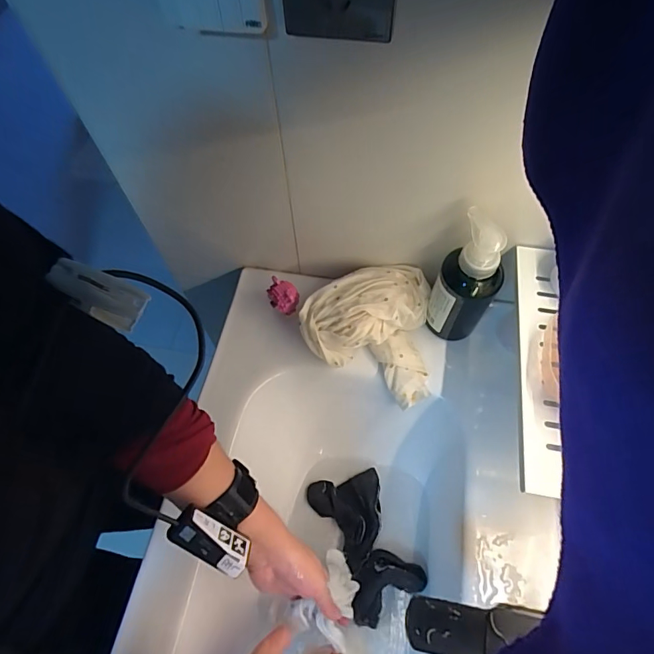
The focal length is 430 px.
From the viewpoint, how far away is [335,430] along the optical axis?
620 mm

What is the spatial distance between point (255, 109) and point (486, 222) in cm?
26.0

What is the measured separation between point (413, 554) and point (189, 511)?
0.346 metres

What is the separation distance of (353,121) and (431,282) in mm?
235

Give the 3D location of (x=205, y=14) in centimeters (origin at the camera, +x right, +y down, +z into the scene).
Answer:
(-9.5, -24.5, 34.0)

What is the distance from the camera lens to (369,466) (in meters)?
0.627

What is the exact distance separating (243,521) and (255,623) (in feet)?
0.726

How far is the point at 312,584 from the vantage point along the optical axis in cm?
44.1

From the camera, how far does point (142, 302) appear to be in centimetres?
28.3

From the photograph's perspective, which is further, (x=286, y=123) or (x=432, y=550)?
(x=432, y=550)

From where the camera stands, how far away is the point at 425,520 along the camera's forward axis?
0.595 m

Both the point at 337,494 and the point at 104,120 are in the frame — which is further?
the point at 337,494

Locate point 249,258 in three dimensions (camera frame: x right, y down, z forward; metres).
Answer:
(-0.113, -0.100, 0.630)

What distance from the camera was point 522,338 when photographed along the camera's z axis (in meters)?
0.463

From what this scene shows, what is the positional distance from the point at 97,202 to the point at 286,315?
0.293m

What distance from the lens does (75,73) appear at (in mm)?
427

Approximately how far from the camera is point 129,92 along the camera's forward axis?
43.1cm

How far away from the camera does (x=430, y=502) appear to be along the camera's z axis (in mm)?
601

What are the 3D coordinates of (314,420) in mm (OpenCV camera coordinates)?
(-17, 133, 616)

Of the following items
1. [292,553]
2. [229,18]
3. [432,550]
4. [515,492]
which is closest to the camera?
[229,18]

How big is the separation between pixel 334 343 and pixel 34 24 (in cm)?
43.5

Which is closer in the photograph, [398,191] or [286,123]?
[286,123]

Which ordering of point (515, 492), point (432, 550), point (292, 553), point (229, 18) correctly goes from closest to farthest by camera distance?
point (229, 18)
point (292, 553)
point (515, 492)
point (432, 550)
